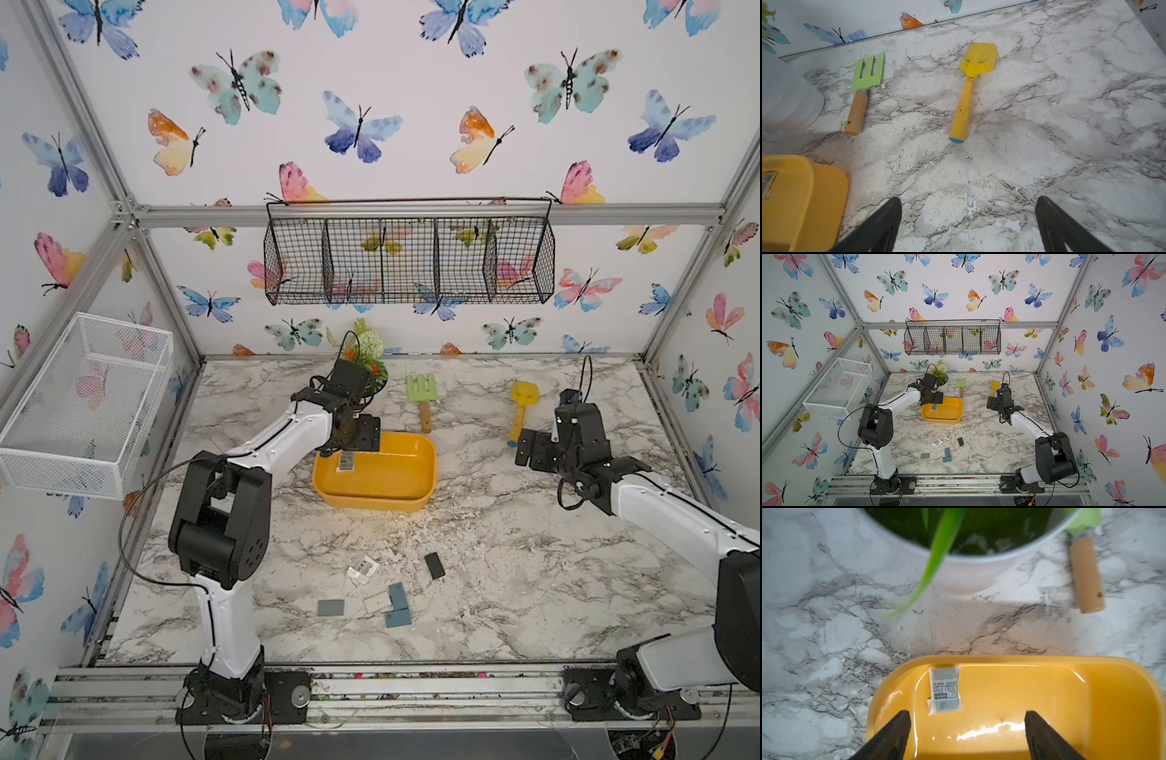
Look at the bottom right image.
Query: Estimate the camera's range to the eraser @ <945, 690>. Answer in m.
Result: 0.160m
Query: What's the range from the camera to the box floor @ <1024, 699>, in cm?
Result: 17.3cm
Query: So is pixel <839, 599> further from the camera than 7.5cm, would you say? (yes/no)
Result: Yes
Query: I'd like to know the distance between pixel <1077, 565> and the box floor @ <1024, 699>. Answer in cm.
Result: 16.6cm
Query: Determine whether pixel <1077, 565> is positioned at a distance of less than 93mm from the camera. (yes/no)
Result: No
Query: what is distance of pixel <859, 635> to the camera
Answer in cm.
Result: 16.4cm
